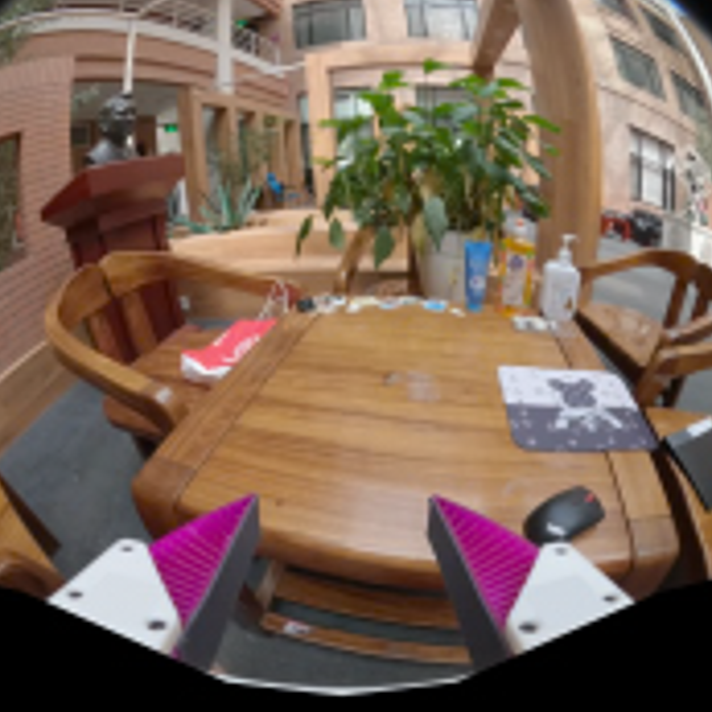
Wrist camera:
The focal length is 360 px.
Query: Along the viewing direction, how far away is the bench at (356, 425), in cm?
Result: Depth: 47.4 centimetres.
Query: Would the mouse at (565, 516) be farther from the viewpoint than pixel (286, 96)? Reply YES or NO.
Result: NO.
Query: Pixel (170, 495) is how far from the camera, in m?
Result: 0.365 metres, roughly.
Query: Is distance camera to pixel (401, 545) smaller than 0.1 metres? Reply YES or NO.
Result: NO.
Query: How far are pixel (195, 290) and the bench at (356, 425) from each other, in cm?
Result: Close to 223.7 centimetres.
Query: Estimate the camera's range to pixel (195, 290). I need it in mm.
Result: The depth is 2326 millimetres.
